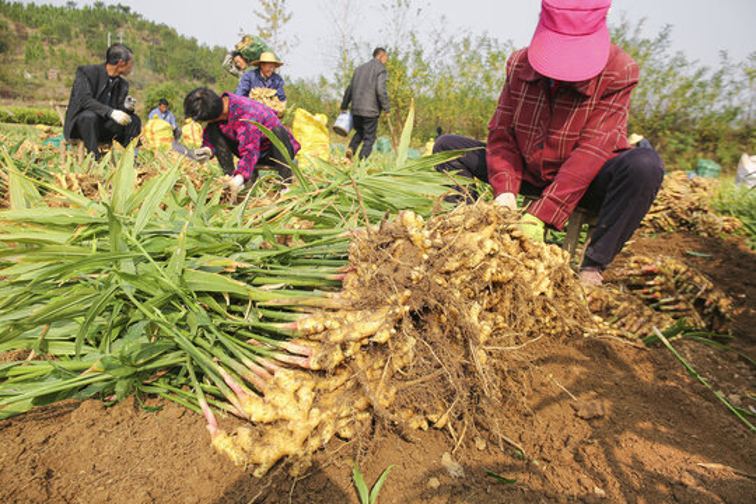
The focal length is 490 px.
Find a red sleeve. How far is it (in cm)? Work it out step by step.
Position in the image: (588, 151)
Edge pixels: (546, 223), (637, 66)
Size in the image = √((637 − 546)² + (223 − 66)²) = 181 px
Real size ≈ 55.4 cm
Distance = focal length × real size ÷ size in the image = 490 × 55.4 ÷ 181 = 150.0 cm
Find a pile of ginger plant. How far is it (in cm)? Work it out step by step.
Position in the image: (413, 336)
Edge pixels: (220, 451), (559, 249)
Size in the image = √((559 − 220)² + (451 − 249)²) = 395 px
Real size ≈ 80.6 cm
Distance = focal length × real size ÷ size in the image = 490 × 80.6 ÷ 395 = 100.0 cm
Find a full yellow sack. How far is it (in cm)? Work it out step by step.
Position in the image: (311, 135)
Edge pixels: (300, 108), (321, 158)
Size in the image = √((321 − 300)² + (158 − 108)²) = 54 px
Real size ≈ 40.4 cm
Distance = focal length × real size ÷ size in the image = 490 × 40.4 ÷ 54 = 366.6 cm
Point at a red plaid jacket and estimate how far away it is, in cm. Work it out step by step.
Position in the image: (557, 132)
Edge pixels: (497, 195), (625, 52)
Size in the image = √((625 − 497)² + (195 − 52)²) = 192 px
Real size ≈ 59.8 cm
Distance = focal length × real size ÷ size in the image = 490 × 59.8 ÷ 192 = 152.6 cm
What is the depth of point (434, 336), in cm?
101.4
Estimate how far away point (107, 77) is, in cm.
303.5
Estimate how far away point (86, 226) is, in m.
1.091
